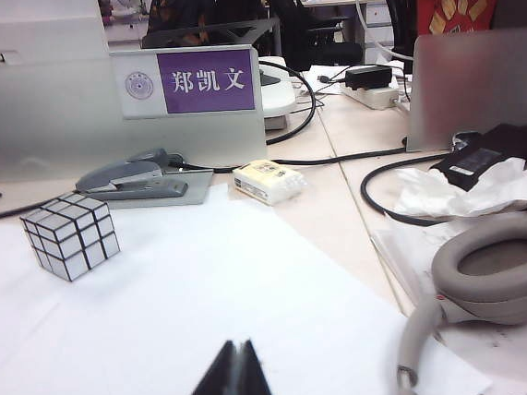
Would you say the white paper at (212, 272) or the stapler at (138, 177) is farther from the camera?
The stapler.
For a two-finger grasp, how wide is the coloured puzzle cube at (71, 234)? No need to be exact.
Roughly 8 cm.
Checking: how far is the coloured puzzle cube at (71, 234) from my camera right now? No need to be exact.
Roughly 39 cm.
